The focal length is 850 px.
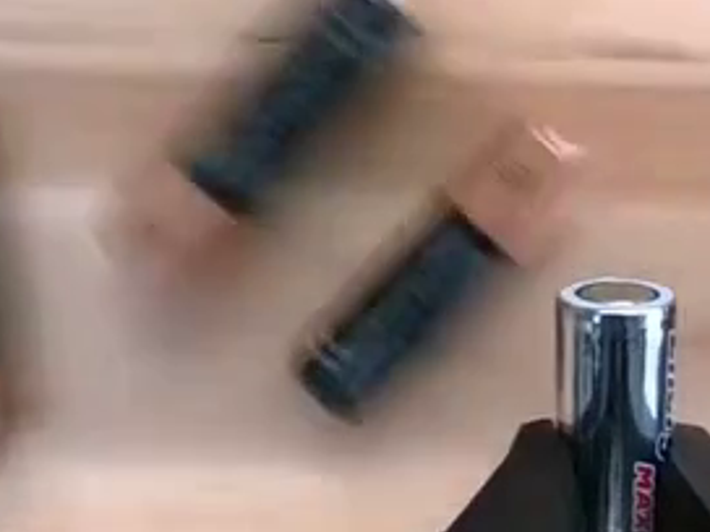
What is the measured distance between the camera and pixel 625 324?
8.5 cm

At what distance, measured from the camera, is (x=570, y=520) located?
77mm

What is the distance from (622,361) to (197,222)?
0.209 feet

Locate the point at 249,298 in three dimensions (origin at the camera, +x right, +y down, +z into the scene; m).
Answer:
(-0.015, 0.005, 0.137)

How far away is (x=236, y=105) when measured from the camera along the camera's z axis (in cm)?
11.8

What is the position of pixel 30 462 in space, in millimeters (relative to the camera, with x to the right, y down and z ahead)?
(-50, 32, 147)

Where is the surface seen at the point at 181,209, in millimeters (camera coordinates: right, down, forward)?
(-23, -7, 125)

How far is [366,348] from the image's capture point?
12.5cm

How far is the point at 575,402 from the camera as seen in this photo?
8.9 cm

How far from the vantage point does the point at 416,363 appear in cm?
13.8

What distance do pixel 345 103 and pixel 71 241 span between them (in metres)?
0.05

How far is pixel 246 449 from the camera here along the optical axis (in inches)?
5.67

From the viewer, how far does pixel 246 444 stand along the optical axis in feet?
0.47

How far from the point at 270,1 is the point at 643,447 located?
0.260 ft

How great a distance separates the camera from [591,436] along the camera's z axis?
88 millimetres

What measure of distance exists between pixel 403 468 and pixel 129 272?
0.173ft

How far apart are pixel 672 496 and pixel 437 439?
0.200 feet

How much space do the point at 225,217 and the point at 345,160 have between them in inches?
0.78
